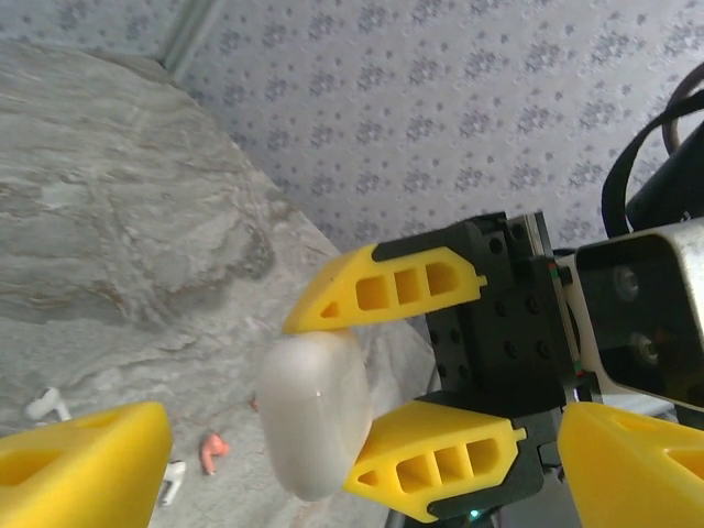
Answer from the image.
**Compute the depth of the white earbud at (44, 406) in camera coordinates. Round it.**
The white earbud at (44, 406) sits 12 inches from the camera.

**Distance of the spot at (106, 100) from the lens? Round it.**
The spot at (106, 100) appears at a camera distance of 23 inches.

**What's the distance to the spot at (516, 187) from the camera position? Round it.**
In camera coordinates, the spot at (516, 187) has a depth of 27 inches.

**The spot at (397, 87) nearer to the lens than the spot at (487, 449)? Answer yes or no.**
No.

